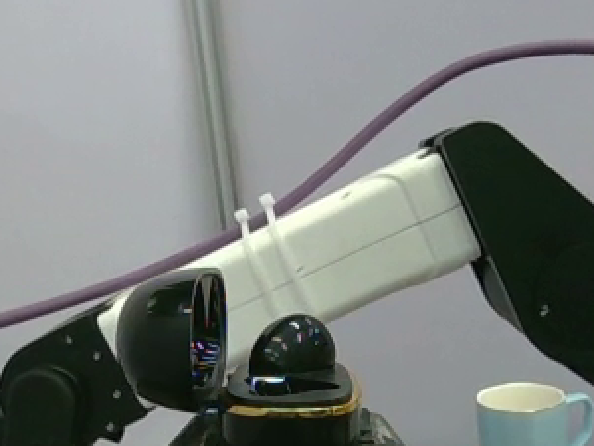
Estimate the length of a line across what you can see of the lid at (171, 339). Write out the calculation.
True size ≈ 2.1 cm
Opposite edges: (171, 274), (171, 409)
Apparent size = 409 - 274 = 135 px
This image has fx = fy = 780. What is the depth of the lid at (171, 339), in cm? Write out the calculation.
Distance = focal length * true size / apparent size = 780 * 2.1 / 135 = 12.1 cm
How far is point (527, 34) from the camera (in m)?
0.774
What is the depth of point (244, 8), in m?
0.970
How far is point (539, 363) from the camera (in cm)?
84.2
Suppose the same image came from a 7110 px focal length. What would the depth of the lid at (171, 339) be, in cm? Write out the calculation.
Distance = focal length * true size / apparent size = 7110 * 2.1 / 135 = 110.6 cm
